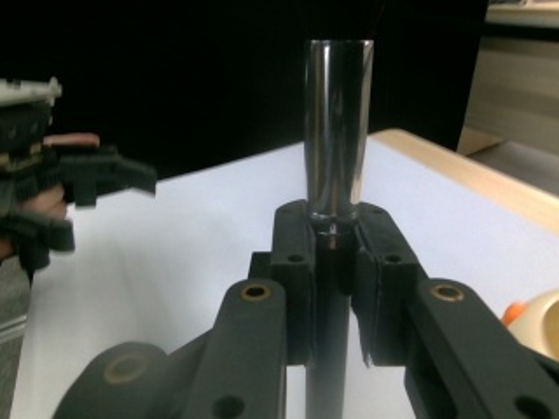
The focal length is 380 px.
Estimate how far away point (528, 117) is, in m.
1.451
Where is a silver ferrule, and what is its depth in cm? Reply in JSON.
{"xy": [339, 58], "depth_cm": 7.7}
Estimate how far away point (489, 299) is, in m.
0.322
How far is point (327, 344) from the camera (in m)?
0.095
